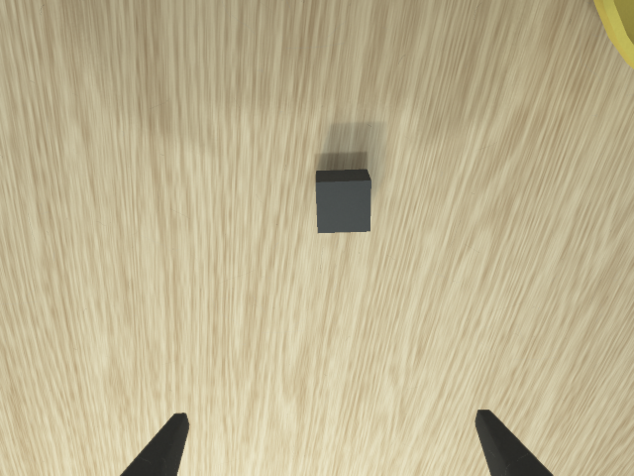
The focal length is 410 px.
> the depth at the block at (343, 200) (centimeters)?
~18 cm
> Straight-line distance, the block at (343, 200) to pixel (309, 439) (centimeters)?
~18 cm
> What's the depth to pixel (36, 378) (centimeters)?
~25 cm
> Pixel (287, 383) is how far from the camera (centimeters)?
~25 cm
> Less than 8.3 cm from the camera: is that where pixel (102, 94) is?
nope
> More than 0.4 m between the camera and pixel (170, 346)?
nope
